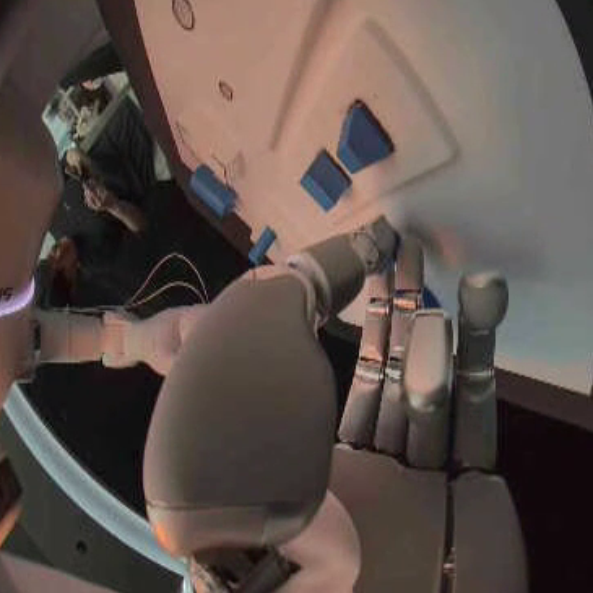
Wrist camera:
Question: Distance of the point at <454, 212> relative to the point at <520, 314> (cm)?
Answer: 6.9 cm

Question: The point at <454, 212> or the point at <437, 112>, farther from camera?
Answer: the point at <454, 212>

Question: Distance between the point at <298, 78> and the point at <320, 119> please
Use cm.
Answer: 2.1 cm

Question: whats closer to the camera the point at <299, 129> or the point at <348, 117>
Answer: the point at <348, 117>

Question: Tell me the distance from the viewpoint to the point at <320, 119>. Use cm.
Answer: 10.0 cm

